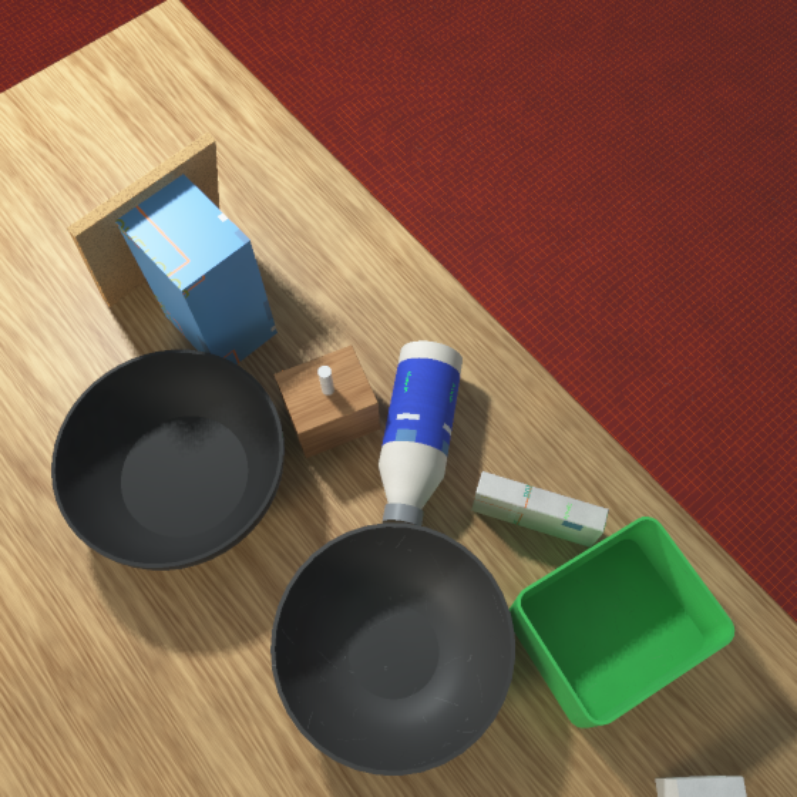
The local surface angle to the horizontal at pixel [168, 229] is 0°.
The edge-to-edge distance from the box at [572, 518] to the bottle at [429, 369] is 27 mm.
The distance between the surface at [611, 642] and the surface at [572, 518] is 99 mm.
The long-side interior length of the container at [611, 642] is 117 mm.
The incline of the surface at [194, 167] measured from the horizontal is 74°.
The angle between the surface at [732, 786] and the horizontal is 0°.
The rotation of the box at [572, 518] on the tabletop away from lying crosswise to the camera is 18°.
